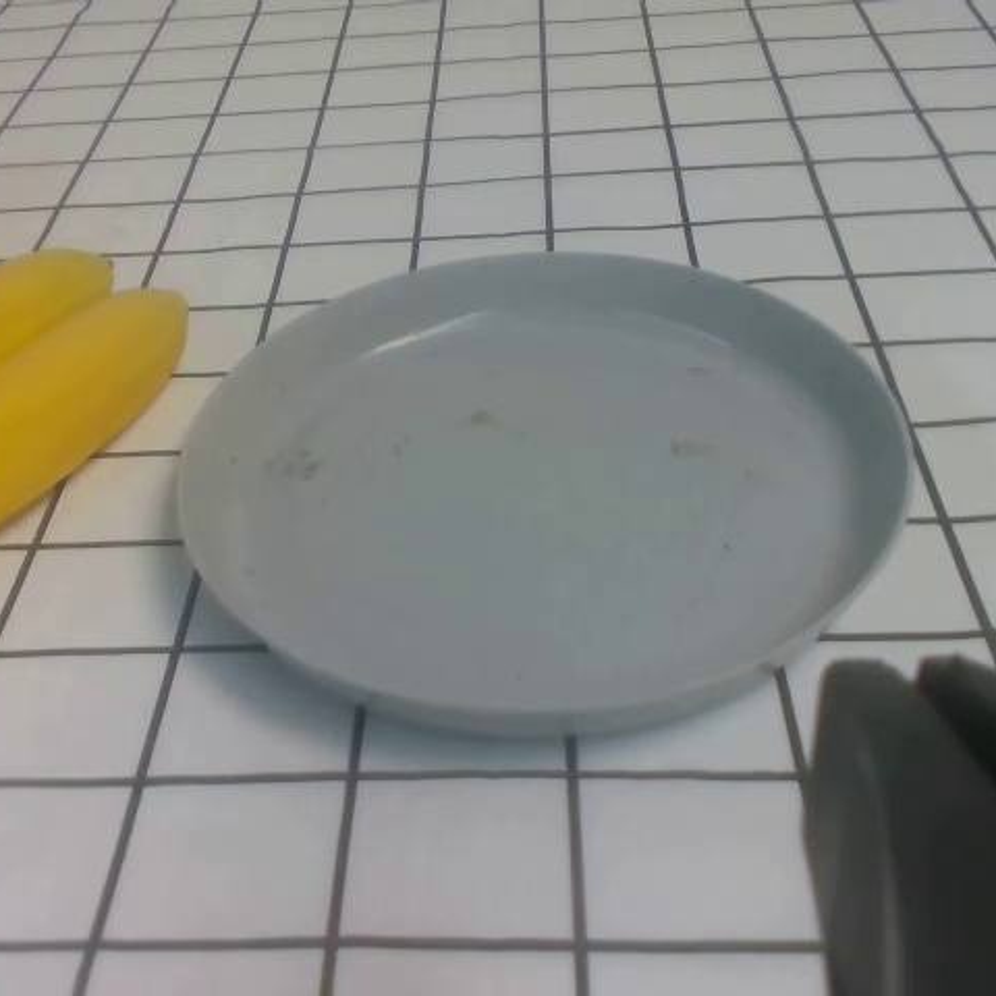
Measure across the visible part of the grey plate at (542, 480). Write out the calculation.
Real size ≈ 18.7 cm
Opposite edges: (179, 494), (905, 494)
Apparent size = 905 − 179 = 726 px
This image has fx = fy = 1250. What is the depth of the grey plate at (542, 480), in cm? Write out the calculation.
Distance = focal length × real size ÷ apparent size = 1250 × 18.7 ÷ 726 = 32.2 cm
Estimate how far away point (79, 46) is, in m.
0.647
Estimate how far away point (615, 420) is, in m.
0.371
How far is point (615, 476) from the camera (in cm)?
35.2
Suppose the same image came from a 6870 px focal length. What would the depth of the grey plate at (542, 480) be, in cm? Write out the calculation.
Distance = focal length × real size ÷ apparent size = 6870 × 18.7 ÷ 726 = 177.0 cm
